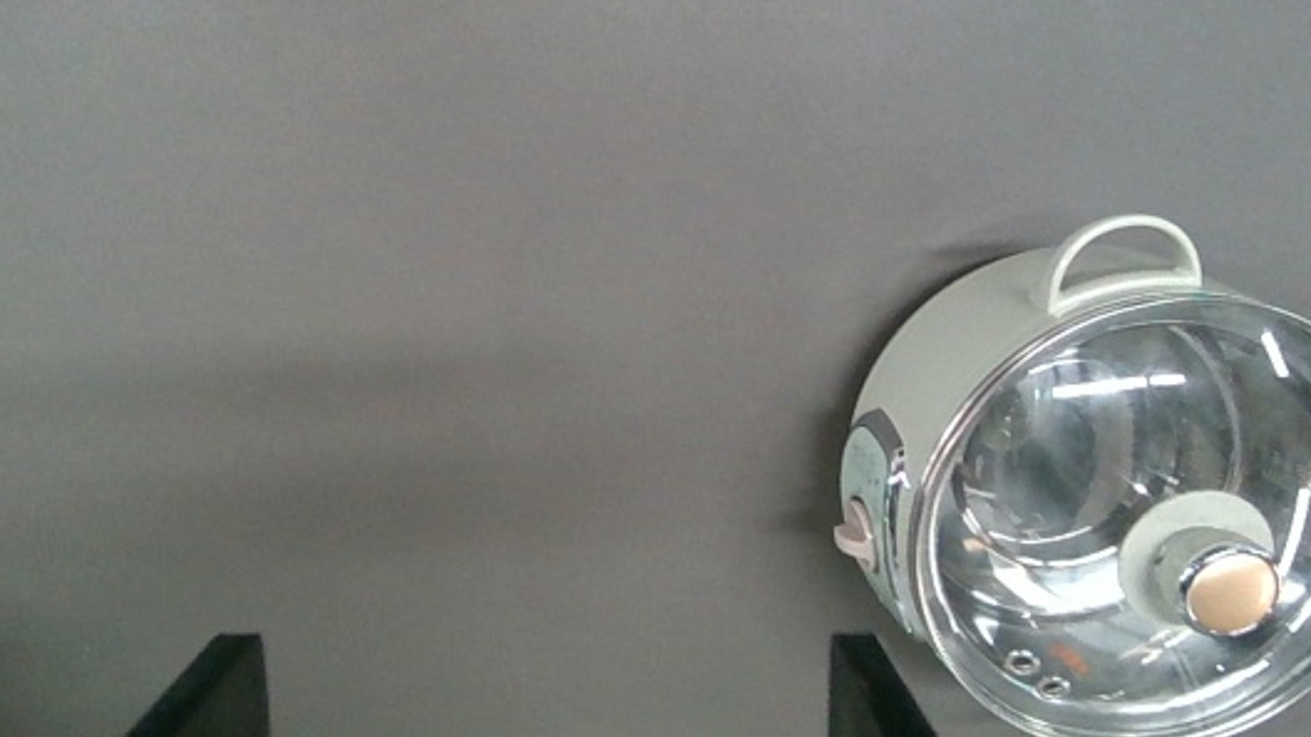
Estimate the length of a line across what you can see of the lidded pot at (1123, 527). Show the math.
Actual size ≈ 24.2 cm
Edges: (946, 669), (1297, 319)
Size in pixels = √((1297 - 946)² + (669 - 319)²) = 496 px
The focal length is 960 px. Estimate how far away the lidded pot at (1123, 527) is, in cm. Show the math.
Distance = focal length · actual size / size in pixels = 960 · 24.2 / 496 = 46.8 cm
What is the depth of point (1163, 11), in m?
0.525
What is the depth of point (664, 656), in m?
0.626
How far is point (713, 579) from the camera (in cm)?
61.2
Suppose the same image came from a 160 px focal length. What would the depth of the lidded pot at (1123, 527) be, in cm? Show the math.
Distance = focal length · actual size / size in pixels = 160 · 24.2 / 496 = 7.8 cm
